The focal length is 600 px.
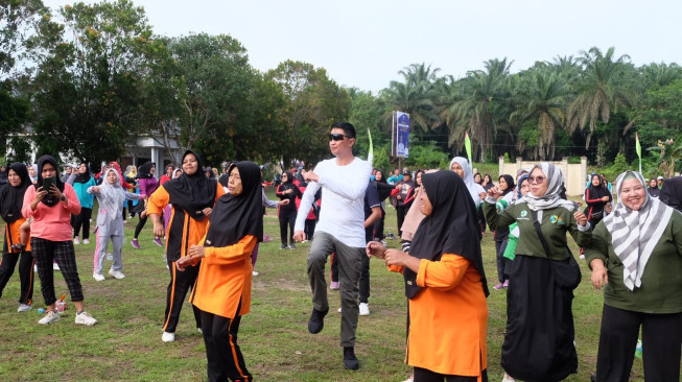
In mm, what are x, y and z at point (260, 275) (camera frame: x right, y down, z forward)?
(-1371, 1433, 10289)

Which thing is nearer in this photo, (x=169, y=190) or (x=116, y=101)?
(x=169, y=190)

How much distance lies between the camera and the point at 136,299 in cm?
811

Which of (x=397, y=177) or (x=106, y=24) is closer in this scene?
(x=397, y=177)

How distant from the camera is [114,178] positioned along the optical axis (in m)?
9.72

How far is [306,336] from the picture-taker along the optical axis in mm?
6320

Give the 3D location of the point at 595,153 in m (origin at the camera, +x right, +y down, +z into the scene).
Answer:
(23.43, -3.41, 55.50)

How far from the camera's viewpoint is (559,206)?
15.5 ft

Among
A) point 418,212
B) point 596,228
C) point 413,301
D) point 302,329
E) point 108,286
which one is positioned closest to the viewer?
point 413,301

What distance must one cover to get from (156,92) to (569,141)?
38.4 metres

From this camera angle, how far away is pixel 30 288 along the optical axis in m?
7.27

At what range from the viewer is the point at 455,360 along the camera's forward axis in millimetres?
3314

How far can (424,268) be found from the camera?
10.8 ft

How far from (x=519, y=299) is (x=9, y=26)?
28731 millimetres

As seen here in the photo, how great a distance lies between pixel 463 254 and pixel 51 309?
5.31 m

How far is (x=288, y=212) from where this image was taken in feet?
45.0

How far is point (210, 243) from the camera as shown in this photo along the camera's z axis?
4.58 meters

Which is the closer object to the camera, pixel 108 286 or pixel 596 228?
pixel 596 228

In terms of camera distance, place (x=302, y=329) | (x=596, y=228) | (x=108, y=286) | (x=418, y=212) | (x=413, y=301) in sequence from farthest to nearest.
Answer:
(x=108, y=286) → (x=302, y=329) → (x=418, y=212) → (x=596, y=228) → (x=413, y=301)

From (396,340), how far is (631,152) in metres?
53.0

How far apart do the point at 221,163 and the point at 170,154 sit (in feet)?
17.9

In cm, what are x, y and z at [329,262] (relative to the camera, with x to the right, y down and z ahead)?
(-24, 147, 1237)

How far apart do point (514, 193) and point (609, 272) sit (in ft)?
14.0
